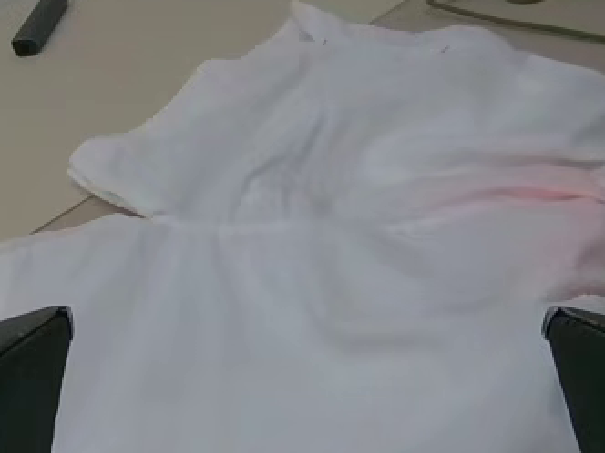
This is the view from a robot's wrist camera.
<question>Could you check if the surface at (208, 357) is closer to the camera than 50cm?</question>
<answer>yep</answer>
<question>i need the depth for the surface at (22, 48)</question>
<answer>60.3cm</answer>
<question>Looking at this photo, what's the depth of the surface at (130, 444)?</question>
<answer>26.9cm</answer>
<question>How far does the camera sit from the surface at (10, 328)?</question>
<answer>8.6cm</answer>
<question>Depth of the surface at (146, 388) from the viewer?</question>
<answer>29.0cm</answer>
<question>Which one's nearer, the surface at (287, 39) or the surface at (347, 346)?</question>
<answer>the surface at (347, 346)</answer>
